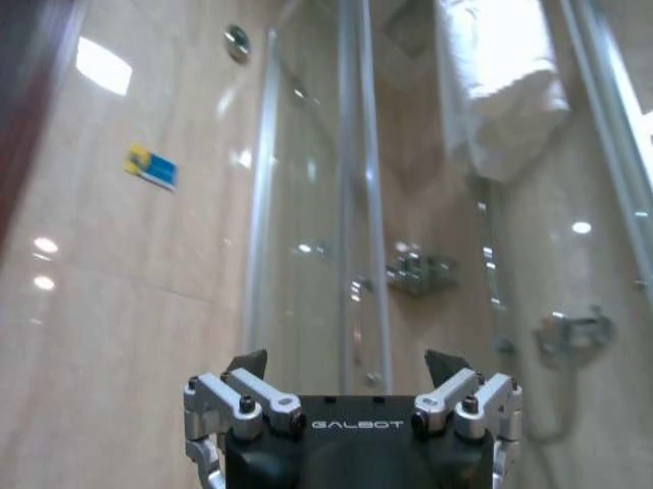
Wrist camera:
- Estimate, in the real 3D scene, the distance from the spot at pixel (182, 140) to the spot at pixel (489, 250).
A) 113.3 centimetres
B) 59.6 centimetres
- A
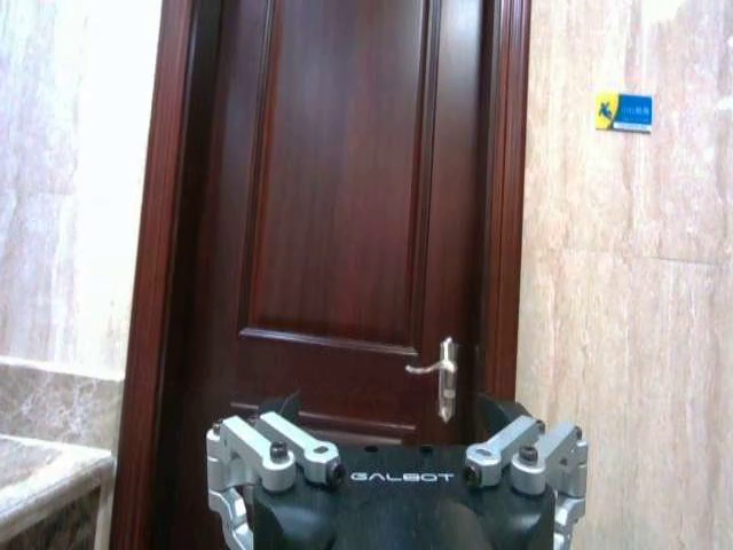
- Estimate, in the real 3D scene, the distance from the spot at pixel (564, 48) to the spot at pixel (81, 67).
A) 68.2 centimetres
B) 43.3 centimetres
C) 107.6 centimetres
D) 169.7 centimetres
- C
